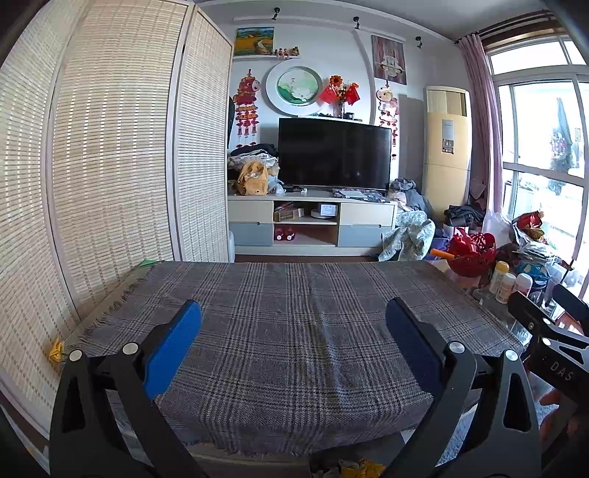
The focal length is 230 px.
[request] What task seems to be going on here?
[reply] Unclear; nothing is being gripped yet
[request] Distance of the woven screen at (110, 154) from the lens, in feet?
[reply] 1.6
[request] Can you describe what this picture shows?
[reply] A black gripper with blue pads is held open in front of a cloth-covered surface in a living room with a TV, a cabinet, a folding screen and a large window.
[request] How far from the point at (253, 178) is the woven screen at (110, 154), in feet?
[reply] 3.9
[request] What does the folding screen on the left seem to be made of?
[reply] Woven, straw-like material
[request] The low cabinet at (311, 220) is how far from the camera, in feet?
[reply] 5.8
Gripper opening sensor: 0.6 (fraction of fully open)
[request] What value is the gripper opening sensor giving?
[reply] The gripper opening sensor reads 0.6 of fully open.
